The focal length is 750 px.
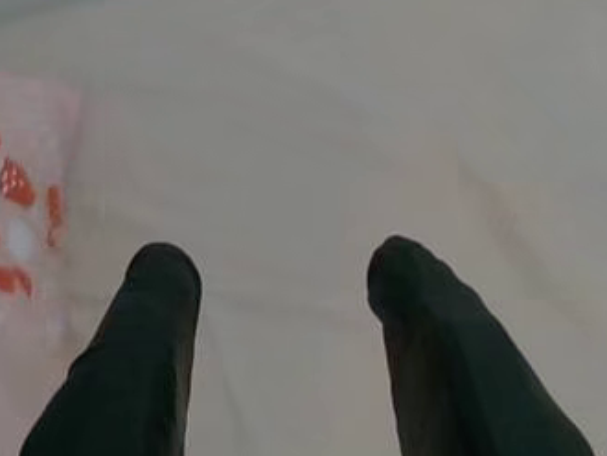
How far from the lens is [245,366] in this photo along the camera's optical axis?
1.691 feet

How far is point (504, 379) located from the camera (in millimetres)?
78

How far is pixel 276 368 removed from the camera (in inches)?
20.22

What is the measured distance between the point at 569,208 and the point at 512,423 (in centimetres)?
55.5

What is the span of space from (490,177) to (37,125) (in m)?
0.373

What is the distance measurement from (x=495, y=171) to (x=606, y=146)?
97 millimetres

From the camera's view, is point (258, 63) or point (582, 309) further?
point (258, 63)

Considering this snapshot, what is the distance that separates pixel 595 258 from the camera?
1.853 feet

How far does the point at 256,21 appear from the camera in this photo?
818 mm

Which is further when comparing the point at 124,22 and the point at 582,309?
the point at 124,22

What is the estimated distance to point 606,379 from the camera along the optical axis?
501 mm

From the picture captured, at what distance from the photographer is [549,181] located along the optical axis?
62.0cm

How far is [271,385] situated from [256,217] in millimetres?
152

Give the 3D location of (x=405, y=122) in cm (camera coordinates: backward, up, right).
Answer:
(-68.3, 9.6, 9.0)

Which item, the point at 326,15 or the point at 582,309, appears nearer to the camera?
the point at 582,309

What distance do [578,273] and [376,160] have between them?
7.18 inches

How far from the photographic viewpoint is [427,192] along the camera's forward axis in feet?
2.025

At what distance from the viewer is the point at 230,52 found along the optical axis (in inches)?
30.81

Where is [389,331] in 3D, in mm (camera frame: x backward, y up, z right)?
(-102, -13, 11)

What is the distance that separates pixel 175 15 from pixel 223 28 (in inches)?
2.55

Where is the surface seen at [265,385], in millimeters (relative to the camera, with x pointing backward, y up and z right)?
(-506, -102, -26)
